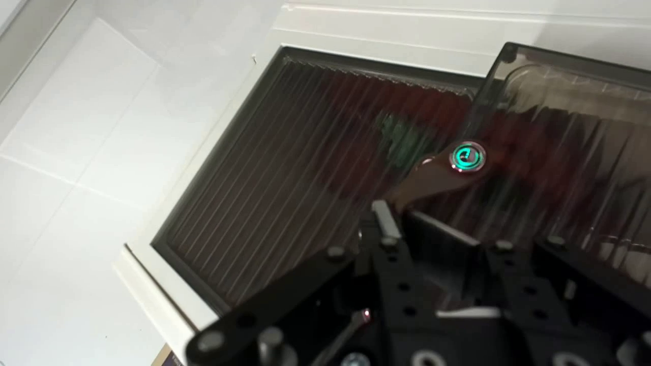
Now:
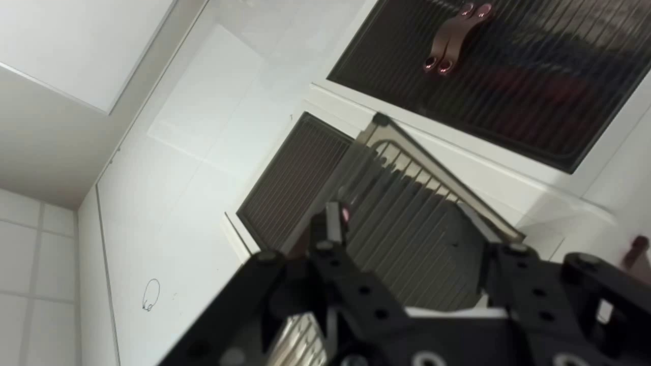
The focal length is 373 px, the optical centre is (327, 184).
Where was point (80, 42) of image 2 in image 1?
out of view
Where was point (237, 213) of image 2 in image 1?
[152, 243]
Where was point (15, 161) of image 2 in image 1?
out of view
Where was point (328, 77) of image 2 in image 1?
out of view
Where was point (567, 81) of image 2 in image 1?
out of view
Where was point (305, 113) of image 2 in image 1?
[282, 48]
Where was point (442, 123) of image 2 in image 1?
out of view
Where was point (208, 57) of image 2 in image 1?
[83, 52]
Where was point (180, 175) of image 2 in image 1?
[42, 203]
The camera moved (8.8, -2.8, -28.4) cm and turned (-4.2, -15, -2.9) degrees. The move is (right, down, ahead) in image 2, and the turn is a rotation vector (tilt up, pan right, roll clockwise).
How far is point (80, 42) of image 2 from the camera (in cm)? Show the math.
Match in image 1: out of view, so can't triangulate
Depth ~ 219.5 cm
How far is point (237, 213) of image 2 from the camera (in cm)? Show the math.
Match in image 1: (152, 243)
Lens distortion: small
With the camera's turn undone = (152, 243) rotated by (4.2, 15, 2.9) degrees = (259, 206)
Disparity in x = 259 - 237 = 22 px
Pixels from centre = 259 - 327 = -68 px
Depth = (focal length * move right - pixels from centre * move ahead) / disparity = (373 * 8.8 - (-68) * (-28.4)) / 22 = (3282.4 - 1931.2) / 22 = 1351.2 / 22 = 61.4 cm
